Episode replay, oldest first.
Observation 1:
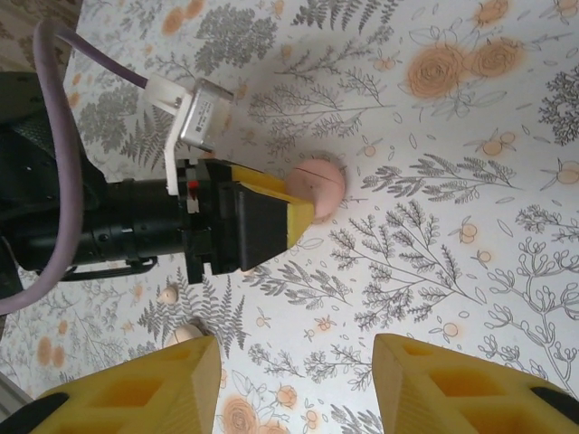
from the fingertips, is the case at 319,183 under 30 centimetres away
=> yep
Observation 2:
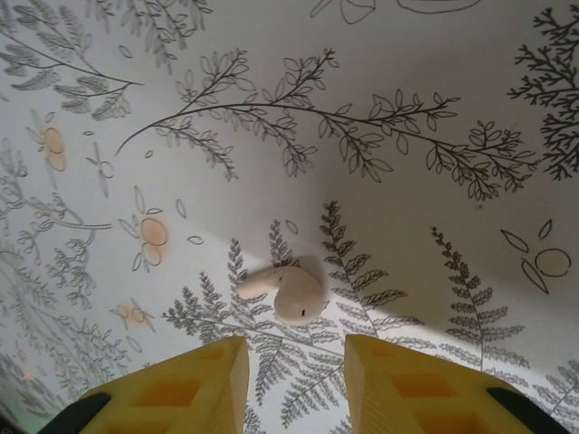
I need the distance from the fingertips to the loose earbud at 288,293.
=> 2.0 centimetres
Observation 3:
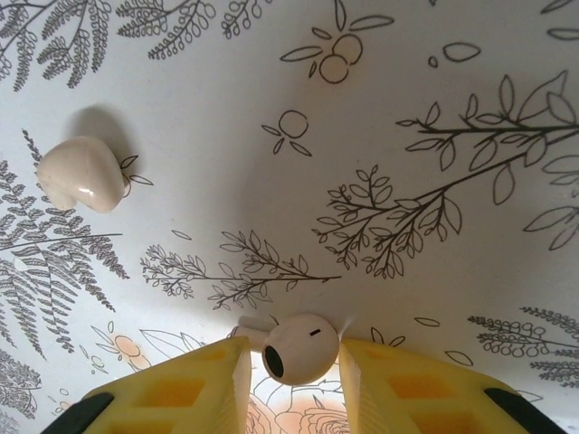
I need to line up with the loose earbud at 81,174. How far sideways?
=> left 4.7 centimetres
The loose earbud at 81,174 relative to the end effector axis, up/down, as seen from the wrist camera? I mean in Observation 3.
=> up 4.8 centimetres
